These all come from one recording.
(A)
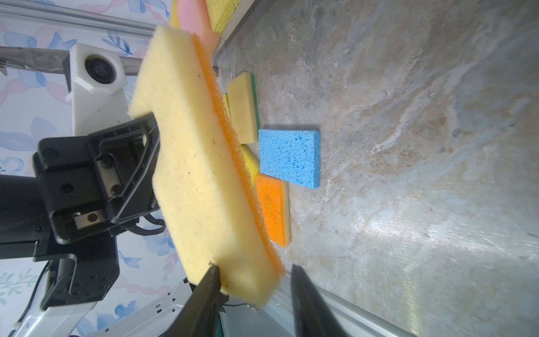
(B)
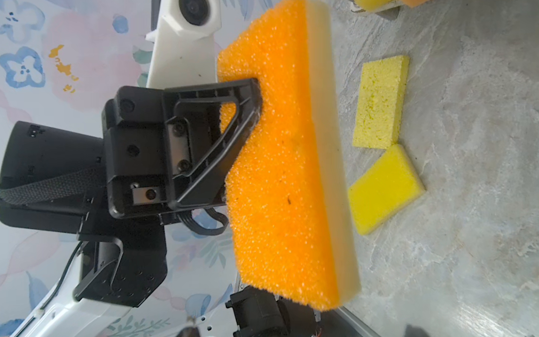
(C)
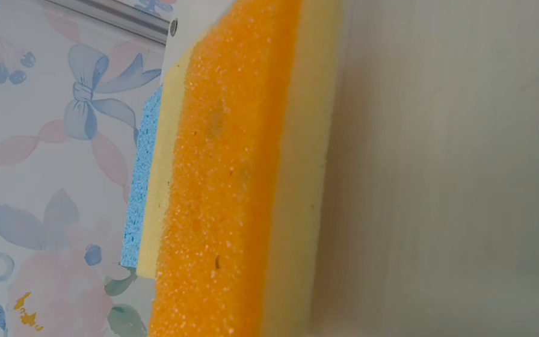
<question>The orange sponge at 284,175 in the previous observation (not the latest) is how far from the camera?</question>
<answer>~13.5cm</answer>
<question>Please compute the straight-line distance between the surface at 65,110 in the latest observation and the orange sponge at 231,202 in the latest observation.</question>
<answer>~60.1cm</answer>
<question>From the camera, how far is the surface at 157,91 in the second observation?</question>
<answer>~18.5cm</answer>
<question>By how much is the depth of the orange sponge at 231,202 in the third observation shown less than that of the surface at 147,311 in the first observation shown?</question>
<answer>26.3cm</answer>
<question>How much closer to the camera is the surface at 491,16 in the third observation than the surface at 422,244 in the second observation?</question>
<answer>28.0cm</answer>
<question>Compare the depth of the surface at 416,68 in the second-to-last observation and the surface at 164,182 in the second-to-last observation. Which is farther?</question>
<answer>the surface at 416,68 in the second-to-last observation</answer>
